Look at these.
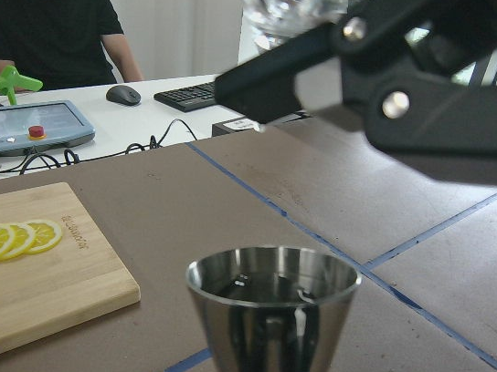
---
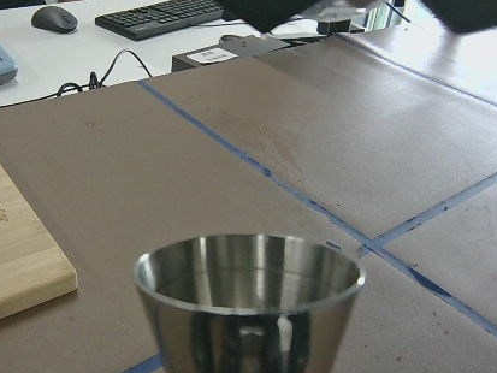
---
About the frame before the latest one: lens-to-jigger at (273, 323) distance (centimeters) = 10.1
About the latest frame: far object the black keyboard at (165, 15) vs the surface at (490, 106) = black keyboard at (165, 15)
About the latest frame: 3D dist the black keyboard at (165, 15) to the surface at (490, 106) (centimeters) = 76.2
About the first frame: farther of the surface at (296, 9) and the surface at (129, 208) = surface at (129, 208)
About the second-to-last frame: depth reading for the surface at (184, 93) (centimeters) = 128.1
